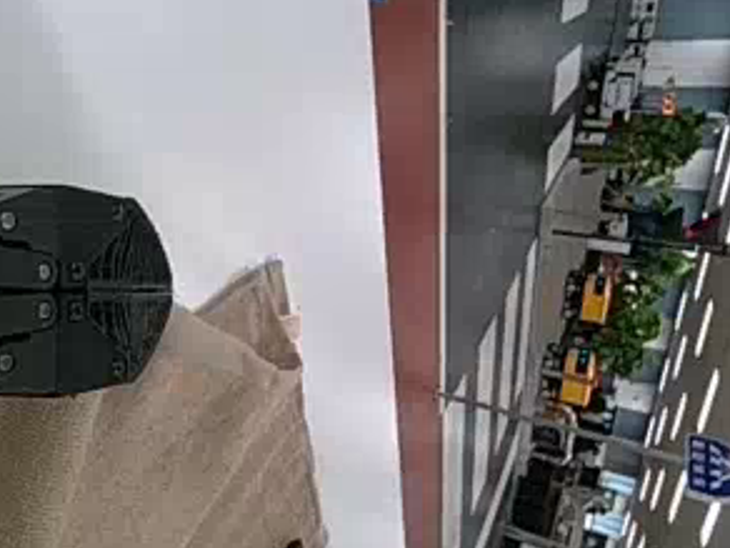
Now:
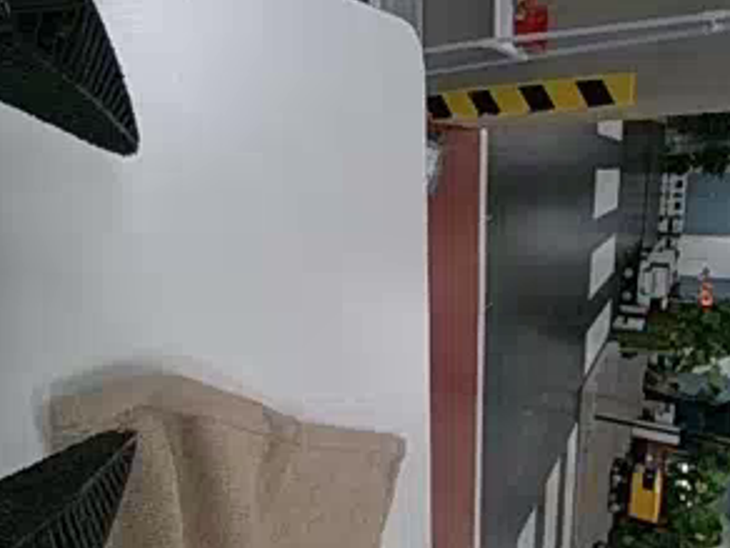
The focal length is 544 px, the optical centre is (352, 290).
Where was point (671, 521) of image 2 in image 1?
[616, 321]
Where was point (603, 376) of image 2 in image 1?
[563, 193]
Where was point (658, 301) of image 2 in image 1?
[621, 114]
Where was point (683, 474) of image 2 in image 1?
[631, 280]
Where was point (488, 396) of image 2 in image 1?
[451, 215]
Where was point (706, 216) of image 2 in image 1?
[678, 17]
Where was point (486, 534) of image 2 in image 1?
[450, 341]
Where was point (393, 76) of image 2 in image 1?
out of view
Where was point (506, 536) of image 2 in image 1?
[470, 340]
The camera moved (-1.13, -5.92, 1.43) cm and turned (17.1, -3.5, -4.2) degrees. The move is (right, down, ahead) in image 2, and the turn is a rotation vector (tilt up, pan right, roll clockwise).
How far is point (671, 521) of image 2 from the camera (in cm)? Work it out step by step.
In image 1: (616, 321)
Lens distortion: small
With the camera's turn undone = (616, 321) rotated by (-17.1, 3.5, 4.2) degrees = (670, 519)
Disparity in y = 519 - 521 = -2 px, too small to triangulate
Depth by eye ≈ 894.8 cm
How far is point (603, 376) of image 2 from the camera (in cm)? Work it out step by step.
In image 1: (563, 193)
Lens distortion: small
With the camera's turn undone = (563, 193) rotated by (-17.1, 3.5, 4.2) degrees = (602, 374)
Disparity in y = 374 - 376 = -2 px, too small to triangulate
Depth by eye ≈ 721.7 cm
